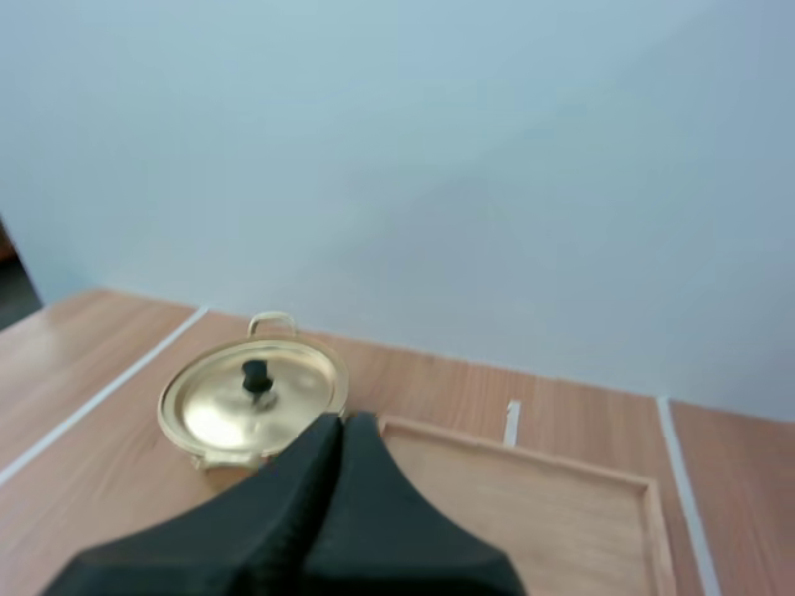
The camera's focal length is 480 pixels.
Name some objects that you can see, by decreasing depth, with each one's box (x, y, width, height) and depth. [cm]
gold pot with lid: [158, 312, 190, 157], 42.6 cm
wooden tray: [380, 417, 296, 179], 40.1 cm

